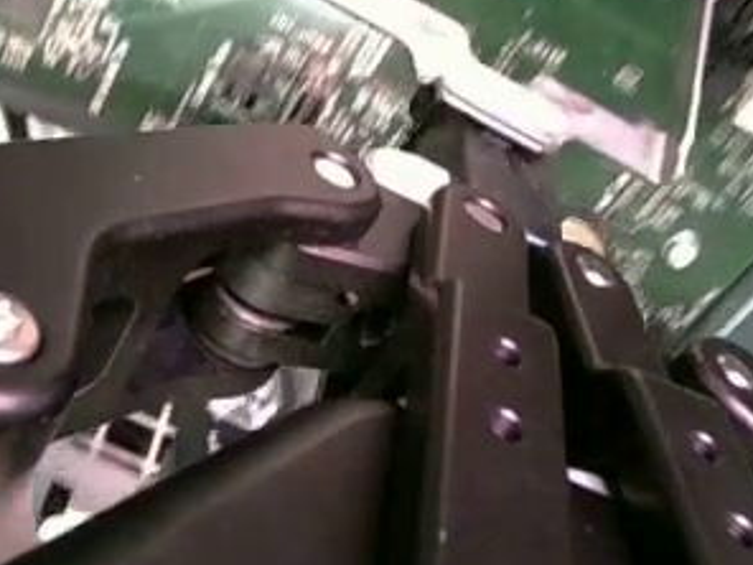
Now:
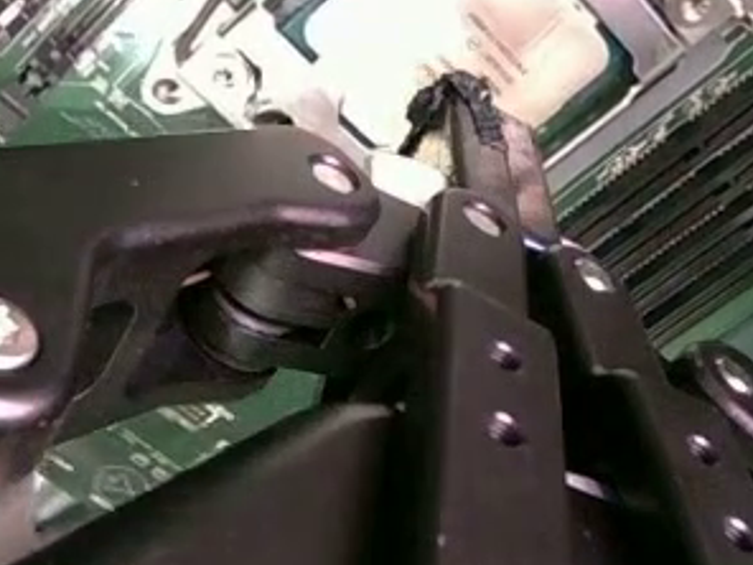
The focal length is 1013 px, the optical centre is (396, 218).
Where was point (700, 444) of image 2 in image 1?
on the gripper
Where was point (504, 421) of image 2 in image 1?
on the gripper
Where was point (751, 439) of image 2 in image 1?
on the gripper
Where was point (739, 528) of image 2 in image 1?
on the gripper
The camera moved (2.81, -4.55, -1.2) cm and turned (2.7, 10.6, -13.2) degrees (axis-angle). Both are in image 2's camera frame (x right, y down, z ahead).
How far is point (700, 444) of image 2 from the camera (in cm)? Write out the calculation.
Match in image 1: it moves with the camera, so can't triangulate
Depth by eye ≈ 9.9 cm
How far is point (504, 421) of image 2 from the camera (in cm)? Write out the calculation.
Match in image 1: it moves with the camera, so can't triangulate
Depth by eye ≈ 8.7 cm
